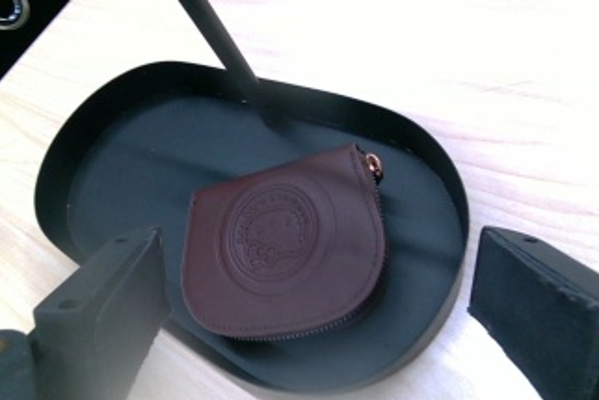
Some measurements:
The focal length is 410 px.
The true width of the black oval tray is 0.164 metres.
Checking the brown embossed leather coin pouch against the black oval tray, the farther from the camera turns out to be the black oval tray.
